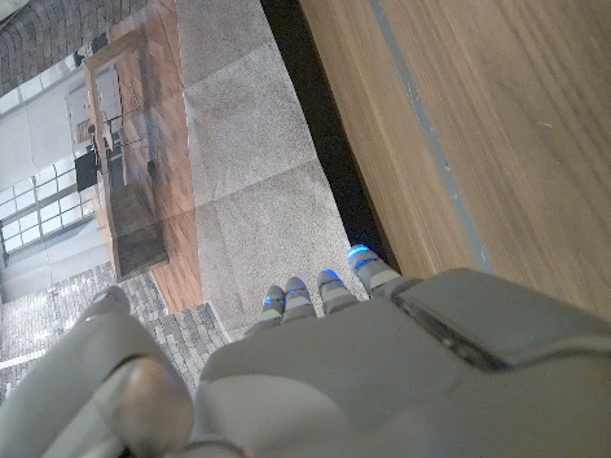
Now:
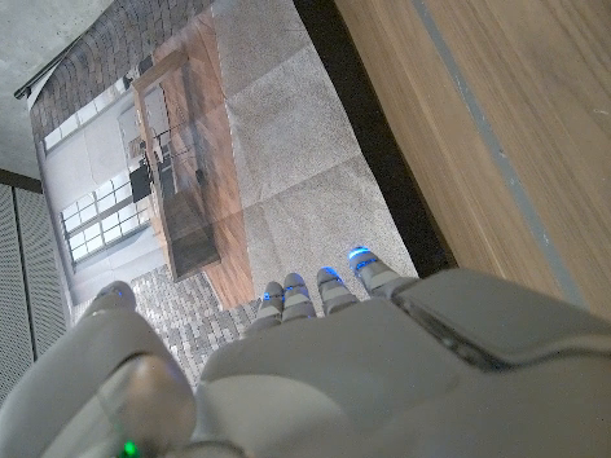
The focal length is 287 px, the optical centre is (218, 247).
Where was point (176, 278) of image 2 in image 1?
[120, 278]
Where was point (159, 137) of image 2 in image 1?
[110, 123]
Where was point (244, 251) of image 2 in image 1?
[194, 252]
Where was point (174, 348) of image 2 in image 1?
hidden
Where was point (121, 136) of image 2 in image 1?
[67, 117]
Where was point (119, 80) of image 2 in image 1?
[70, 56]
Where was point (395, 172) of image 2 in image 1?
[348, 181]
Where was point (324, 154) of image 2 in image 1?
[280, 156]
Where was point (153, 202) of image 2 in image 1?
[99, 193]
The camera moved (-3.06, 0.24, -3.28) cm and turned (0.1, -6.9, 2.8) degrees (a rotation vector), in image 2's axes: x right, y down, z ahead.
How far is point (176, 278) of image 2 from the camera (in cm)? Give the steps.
In image 1: (120, 278)
Lens distortion: small
With the camera's turn undone = (120, 278) rotated by (-0.1, 6.9, -2.8) degrees = (159, 281)
Parallax in x = 159 - 176 = -17 px
Pixels from centre = 159 - 218 = -59 px
Depth = (focal length × move right - pixels from centre × move ahead) / parallax = (287 × (-3.06) - (-59) × (-3.28)) / (-17) = (-878.22 - 193.52) / (-17) = -1071.74 / (-17) = 63.0 cm
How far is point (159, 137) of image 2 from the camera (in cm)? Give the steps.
In image 1: (110, 123)
Lens distortion: small, but non-square pixels can throw off triangulation
Depth ≈ 69.0 cm
